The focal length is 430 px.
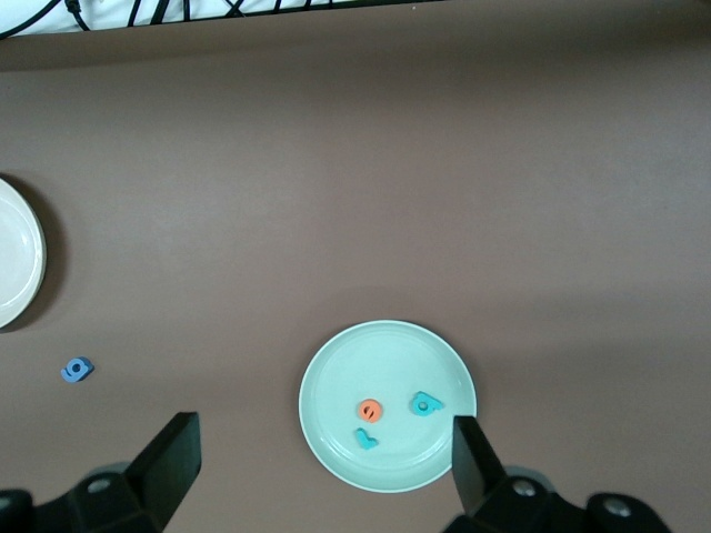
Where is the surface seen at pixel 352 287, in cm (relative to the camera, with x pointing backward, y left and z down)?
(-49.8, 0.6, 2.2)

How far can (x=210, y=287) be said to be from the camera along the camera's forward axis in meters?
0.51

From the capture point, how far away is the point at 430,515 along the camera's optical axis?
50.8 cm

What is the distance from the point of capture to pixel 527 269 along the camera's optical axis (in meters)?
0.48

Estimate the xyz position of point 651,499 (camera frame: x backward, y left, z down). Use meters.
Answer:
(-0.490, -0.337, 0.266)

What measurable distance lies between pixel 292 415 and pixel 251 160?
1.000 feet

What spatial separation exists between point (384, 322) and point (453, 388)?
11.0 cm

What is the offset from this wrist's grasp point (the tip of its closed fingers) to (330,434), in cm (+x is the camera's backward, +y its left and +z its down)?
(-33.7, 2.2, 13.5)

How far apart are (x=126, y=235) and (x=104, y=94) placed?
168 millimetres

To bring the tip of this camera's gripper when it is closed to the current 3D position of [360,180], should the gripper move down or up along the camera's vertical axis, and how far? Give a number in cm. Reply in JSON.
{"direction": "up", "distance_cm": 16.0}

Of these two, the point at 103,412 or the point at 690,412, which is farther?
the point at 103,412

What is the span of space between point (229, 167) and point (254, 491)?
39.1 centimetres

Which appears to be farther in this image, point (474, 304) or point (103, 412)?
point (103, 412)

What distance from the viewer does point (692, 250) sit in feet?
1.55

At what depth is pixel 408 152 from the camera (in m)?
0.49

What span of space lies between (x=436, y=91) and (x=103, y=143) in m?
0.39

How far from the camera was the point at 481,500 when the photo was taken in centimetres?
11.2

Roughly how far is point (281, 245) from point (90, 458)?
0.36 metres

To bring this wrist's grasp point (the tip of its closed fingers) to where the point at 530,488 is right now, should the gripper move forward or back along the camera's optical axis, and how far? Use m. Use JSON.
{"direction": "back", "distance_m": 0.061}

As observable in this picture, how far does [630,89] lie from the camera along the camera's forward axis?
18.39 inches

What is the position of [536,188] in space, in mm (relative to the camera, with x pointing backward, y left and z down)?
(-479, -199, -90)

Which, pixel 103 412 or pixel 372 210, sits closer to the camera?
pixel 372 210

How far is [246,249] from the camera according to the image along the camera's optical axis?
1.650ft

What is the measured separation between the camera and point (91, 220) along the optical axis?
1.682 feet

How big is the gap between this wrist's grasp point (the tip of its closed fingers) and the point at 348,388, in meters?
0.34
